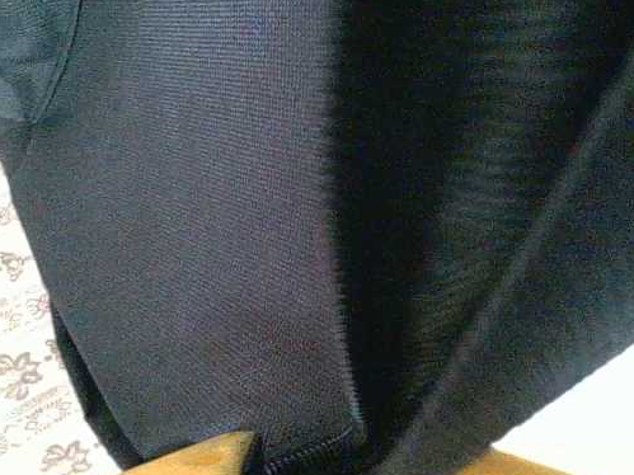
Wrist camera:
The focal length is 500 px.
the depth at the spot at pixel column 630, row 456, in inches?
Depth: 8.8 inches.

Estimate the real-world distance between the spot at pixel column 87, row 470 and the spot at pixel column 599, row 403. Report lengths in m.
They're about 0.682 meters apart.

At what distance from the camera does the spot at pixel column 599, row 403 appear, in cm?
Close to 22.4 centimeters.

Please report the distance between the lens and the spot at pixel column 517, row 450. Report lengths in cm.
The depth is 27.2 centimeters.

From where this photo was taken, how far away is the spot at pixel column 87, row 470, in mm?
673 millimeters.

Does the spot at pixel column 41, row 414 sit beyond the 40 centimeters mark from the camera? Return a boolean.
true

